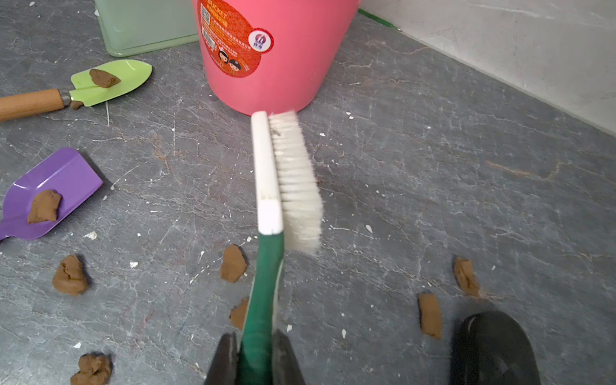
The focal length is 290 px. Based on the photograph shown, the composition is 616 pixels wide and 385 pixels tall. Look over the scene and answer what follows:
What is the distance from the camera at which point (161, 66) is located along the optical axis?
359 mm

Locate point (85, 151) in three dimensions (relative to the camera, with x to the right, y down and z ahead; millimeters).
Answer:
(-252, -44, 284)

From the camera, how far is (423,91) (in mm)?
456

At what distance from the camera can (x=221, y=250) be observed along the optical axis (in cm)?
27.8

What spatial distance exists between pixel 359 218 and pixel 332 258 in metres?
0.06

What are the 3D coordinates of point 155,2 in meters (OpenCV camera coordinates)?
(-0.191, -0.222, 0.323)

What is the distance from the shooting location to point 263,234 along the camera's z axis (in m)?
0.10

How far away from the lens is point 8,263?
0.725ft

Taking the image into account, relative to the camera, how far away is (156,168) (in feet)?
0.97

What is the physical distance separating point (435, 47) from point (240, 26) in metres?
0.42

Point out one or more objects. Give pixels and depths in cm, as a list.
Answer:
- white brush (291,176): 12.3 cm

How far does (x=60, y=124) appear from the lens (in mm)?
289

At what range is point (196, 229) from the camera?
280 mm

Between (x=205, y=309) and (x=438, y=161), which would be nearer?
(x=205, y=309)

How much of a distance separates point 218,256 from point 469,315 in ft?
0.84

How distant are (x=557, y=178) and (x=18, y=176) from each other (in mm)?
652

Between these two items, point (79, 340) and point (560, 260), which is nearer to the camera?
point (79, 340)

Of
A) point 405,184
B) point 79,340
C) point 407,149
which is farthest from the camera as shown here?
point 407,149
